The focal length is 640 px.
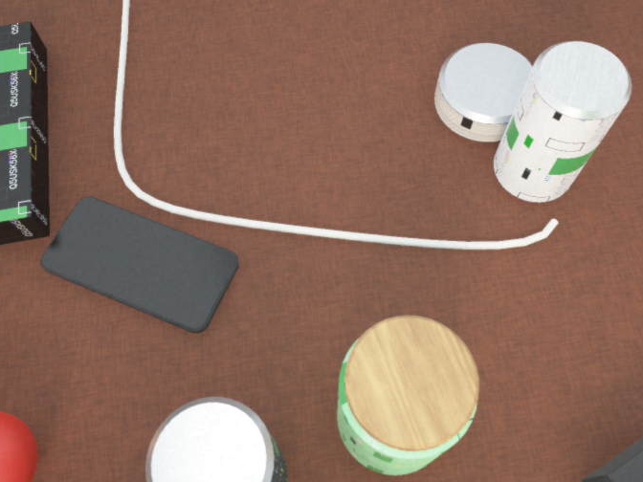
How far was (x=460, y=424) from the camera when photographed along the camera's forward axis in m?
0.329

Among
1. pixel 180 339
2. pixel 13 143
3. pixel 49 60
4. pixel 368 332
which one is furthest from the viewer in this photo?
pixel 49 60

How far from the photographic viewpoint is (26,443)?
0.412 metres

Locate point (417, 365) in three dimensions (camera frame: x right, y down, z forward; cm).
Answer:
(5.2, 6.7, 34.2)

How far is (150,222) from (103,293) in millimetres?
66

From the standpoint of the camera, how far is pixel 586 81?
1.386 ft

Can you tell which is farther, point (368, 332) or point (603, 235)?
point (603, 235)

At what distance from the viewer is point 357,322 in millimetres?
482

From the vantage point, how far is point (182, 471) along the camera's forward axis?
1.060 ft

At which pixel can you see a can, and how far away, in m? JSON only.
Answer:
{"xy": [560, 119], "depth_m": 0.422}

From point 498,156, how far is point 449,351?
0.228 m

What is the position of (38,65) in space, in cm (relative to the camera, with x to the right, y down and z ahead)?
(-24.9, -15.4, 56.4)

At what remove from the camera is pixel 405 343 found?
0.348 meters

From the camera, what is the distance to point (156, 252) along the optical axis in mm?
499

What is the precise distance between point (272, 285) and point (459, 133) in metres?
0.207

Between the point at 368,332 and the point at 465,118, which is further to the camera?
the point at 465,118

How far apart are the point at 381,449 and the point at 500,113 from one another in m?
0.300

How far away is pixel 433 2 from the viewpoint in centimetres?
61.6

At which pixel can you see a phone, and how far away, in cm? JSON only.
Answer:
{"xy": [142, 263], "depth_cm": 49.5}
